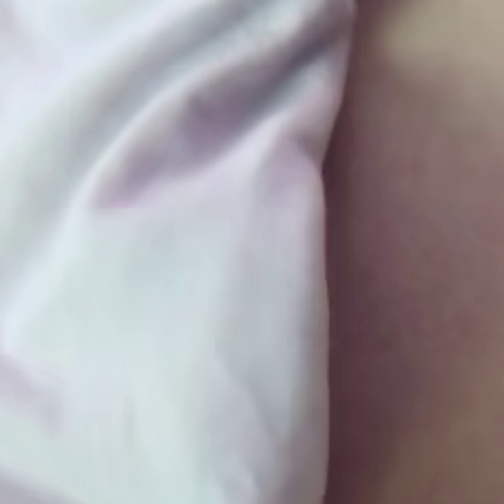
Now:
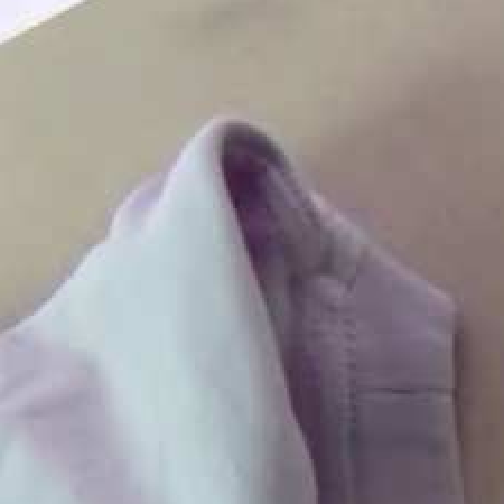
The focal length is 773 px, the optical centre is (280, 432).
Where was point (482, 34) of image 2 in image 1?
out of view
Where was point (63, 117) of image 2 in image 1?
out of view
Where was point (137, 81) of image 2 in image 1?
out of view
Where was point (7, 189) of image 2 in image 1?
out of view
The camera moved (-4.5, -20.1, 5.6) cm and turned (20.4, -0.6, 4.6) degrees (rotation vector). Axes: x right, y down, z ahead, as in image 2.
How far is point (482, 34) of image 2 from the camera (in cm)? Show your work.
Match in image 1: out of view, so can't triangulate
Depth: about 16.5 cm
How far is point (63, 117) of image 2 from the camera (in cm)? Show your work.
Match in image 1: out of view, so can't triangulate
Depth: about 20.3 cm
